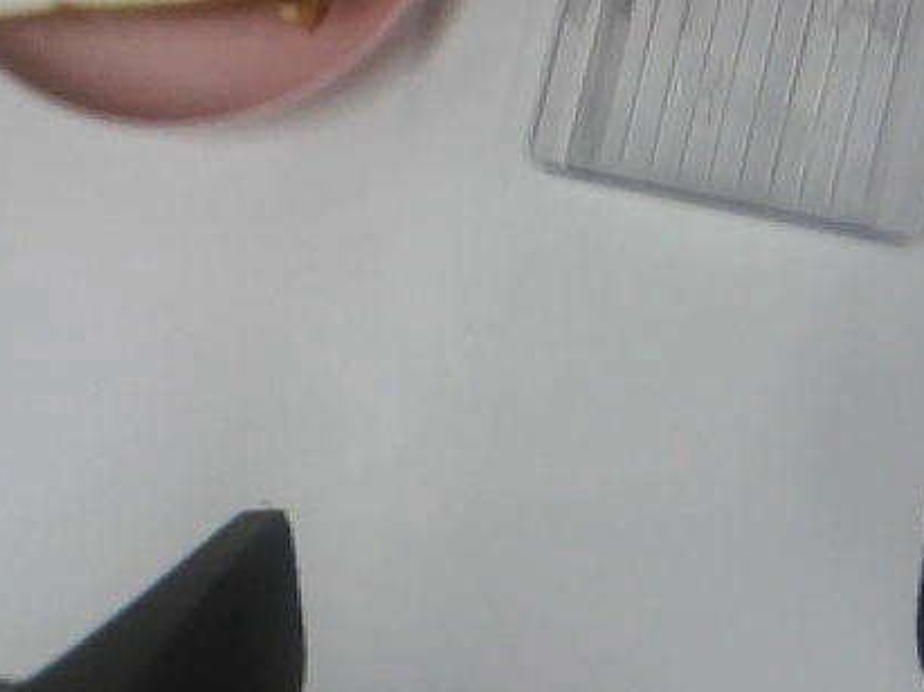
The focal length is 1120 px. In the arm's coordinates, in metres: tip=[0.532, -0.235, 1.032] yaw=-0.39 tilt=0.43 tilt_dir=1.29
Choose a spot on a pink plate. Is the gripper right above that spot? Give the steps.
Pink plate: pixel (221, 64)
Going straight down, the gripper lands at: (610, 418)
Gap right in the image ≈ -0.143 m
Gap up in the image ≈ 0.128 m
Image right, in the arm's axes = (cos(yaw), sin(yaw)) = (cos(-0.39), sin(-0.39)) = (0.925, -0.380)
Image up, in the arm's axes = (-sin(yaw), cos(yaw)) = (0.380, 0.925)
Move = gap right × image right + gap up × image up = -0.143 × (0.925, -0.380) + 0.128 × (0.380, 0.925) = (-0.084, 0.173) m
Goal = tip + move = (0.532, -0.235) + (-0.084, 0.173) = (0.448, -0.062) m
Length of the move = √((-0.084)² + 0.173²) = 0.192 m
Lined up (within 0.02 m)? 0.192 ≥ 0.02, so no
